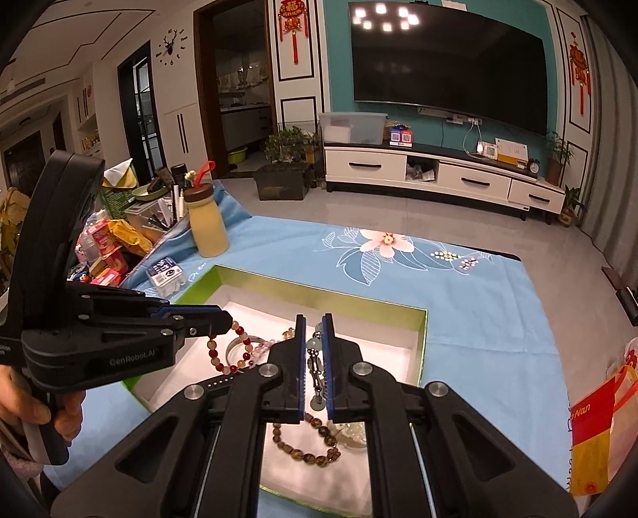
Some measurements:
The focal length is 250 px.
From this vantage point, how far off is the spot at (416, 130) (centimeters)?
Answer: 165.1
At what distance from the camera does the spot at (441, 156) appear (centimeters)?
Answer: 143.7
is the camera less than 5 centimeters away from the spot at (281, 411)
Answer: No
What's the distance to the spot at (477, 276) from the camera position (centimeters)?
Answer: 36.5
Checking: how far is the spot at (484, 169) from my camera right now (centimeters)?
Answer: 135.9
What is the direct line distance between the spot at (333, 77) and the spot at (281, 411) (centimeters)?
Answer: 214.9
